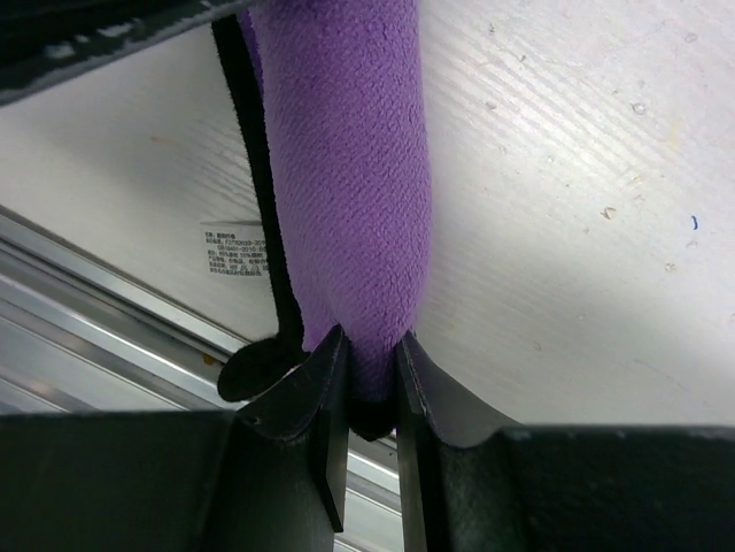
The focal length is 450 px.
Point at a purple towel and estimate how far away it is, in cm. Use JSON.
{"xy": [346, 173], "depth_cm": 12.3}
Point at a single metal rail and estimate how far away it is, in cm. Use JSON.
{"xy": [103, 311], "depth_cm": 18.7}
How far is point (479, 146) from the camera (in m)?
0.16
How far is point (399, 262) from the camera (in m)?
0.13
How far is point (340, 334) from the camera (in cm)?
13.3
